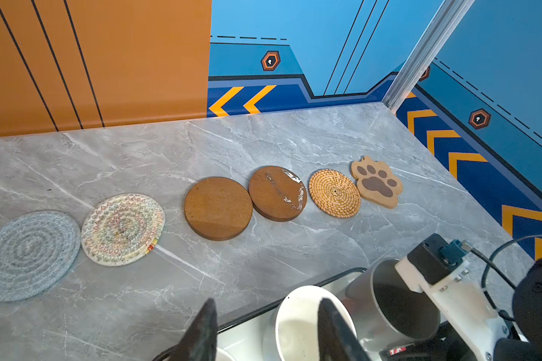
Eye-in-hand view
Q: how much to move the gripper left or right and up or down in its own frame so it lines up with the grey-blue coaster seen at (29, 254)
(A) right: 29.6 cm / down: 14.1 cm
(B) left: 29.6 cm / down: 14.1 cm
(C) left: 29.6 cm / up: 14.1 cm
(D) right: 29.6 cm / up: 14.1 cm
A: B
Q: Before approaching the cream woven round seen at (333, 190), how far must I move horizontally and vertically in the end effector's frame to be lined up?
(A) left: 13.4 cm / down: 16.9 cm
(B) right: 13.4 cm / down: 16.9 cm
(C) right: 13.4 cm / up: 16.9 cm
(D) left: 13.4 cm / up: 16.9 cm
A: B
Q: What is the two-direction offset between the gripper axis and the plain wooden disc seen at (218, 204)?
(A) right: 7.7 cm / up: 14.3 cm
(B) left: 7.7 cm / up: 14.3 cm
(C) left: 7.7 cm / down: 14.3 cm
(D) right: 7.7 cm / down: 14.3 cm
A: C
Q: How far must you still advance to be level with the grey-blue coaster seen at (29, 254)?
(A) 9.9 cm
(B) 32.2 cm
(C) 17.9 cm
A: C
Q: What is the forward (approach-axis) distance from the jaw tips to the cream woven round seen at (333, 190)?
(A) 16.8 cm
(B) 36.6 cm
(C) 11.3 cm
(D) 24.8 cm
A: B
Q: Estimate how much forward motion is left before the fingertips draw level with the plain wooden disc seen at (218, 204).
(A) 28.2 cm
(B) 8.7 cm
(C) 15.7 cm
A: A
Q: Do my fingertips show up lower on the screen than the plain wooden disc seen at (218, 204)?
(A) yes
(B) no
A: A
